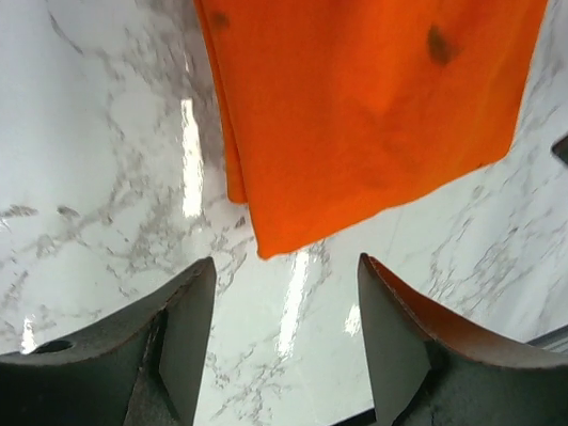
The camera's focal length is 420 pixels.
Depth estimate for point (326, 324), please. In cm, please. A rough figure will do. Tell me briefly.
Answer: The z-distance from the camera to point (326, 324) is 35cm.
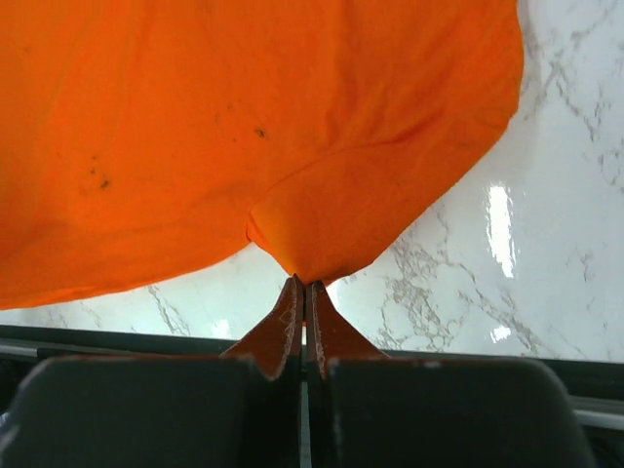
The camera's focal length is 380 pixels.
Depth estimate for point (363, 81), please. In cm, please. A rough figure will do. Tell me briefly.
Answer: The z-distance from the camera to point (363, 81) is 27cm.
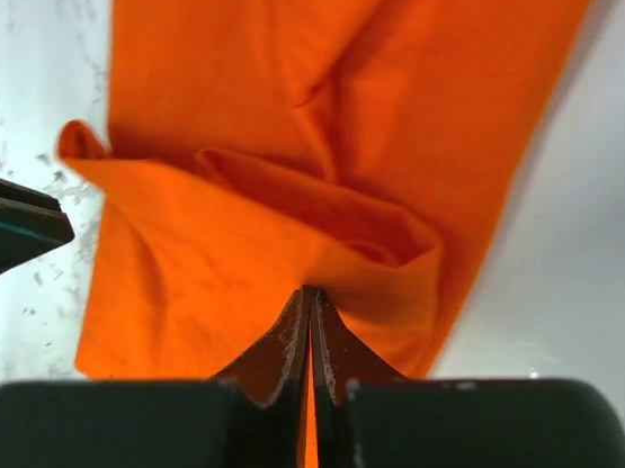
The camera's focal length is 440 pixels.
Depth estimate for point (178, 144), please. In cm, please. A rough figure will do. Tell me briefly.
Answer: The z-distance from the camera to point (178, 144) is 19cm.
